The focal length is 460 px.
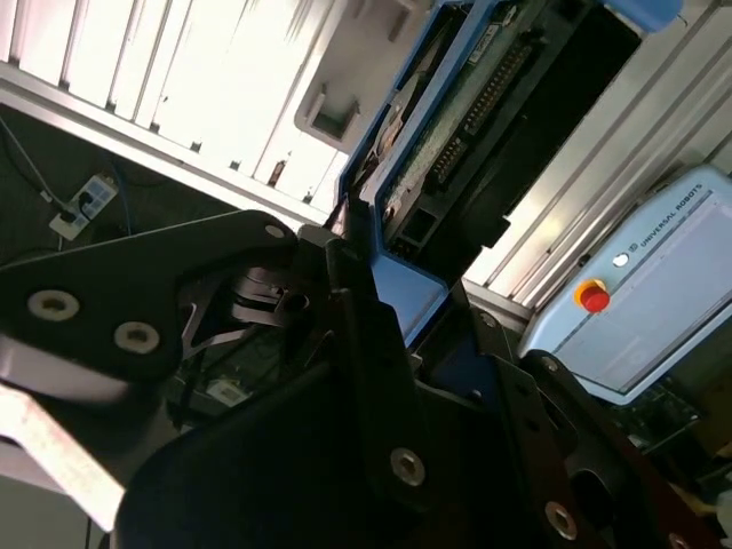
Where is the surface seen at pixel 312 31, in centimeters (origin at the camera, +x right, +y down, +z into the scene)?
(-4.5, -20.8, 39.1)

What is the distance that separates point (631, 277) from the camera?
1.683 ft

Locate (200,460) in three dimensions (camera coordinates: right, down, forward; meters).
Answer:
(-0.022, 0.026, 0.061)

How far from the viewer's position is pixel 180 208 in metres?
1.333

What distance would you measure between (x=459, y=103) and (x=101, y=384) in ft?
0.364

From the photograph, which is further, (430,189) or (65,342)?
(430,189)

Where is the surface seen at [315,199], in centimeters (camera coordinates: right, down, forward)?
(-5.2, -7.5, 47.6)

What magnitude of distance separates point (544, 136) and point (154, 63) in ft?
1.282

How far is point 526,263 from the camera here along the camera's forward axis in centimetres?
53.8

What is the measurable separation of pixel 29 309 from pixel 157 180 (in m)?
1.359

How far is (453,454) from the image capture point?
0.082 meters

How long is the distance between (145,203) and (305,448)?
4.635 ft

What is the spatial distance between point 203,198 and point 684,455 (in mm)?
2206

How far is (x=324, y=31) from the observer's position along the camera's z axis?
0.390 meters

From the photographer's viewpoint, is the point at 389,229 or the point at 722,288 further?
the point at 722,288

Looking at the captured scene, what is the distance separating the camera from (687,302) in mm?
544

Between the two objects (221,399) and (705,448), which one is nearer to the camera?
(221,399)

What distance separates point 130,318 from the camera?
0.238ft

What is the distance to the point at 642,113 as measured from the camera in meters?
0.452

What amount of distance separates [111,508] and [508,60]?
0.404ft

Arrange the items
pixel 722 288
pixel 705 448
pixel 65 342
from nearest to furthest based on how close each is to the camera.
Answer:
1. pixel 65 342
2. pixel 722 288
3. pixel 705 448

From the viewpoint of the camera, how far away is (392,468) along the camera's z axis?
6.5 centimetres

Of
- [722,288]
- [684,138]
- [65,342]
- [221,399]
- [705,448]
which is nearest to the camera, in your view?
[65,342]
